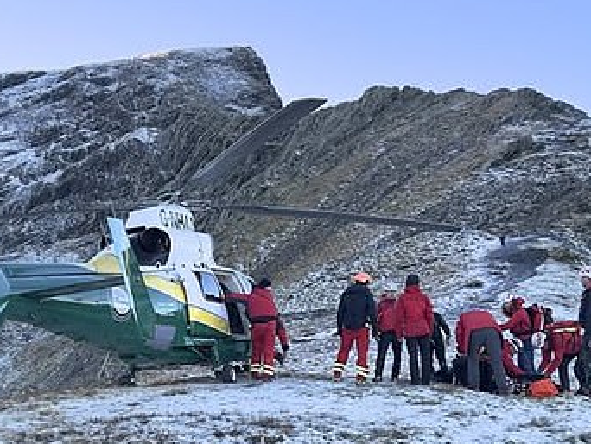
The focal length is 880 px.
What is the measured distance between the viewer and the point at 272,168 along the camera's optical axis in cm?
4127

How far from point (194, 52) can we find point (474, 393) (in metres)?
51.1

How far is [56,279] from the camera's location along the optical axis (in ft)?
37.2

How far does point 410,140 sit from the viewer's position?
1435 inches

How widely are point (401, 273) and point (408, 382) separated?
9572 millimetres

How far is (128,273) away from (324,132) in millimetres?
29881

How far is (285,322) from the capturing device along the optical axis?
69.8 feet

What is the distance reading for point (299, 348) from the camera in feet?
58.7

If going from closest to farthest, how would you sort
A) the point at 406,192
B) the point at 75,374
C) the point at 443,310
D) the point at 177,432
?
the point at 177,432 → the point at 443,310 → the point at 75,374 → the point at 406,192

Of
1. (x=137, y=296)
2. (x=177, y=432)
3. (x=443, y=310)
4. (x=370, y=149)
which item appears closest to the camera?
(x=177, y=432)

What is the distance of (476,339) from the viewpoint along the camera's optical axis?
12.9 metres

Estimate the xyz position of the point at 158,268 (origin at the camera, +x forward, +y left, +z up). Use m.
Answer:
(13.93, 2.20, -0.74)

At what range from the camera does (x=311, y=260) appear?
28365mm

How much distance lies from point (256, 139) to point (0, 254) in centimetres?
3034

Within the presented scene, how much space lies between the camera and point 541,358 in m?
14.6

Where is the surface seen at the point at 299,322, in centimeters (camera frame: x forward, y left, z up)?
(2121, -10, -243)

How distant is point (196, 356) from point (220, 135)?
32.2m

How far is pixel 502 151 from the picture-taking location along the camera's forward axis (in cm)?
3126

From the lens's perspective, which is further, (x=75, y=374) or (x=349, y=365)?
(x=75, y=374)

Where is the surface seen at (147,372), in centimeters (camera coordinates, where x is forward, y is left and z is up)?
(2092, 359, -365)

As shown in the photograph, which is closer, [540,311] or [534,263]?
[540,311]

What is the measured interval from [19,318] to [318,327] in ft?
32.2
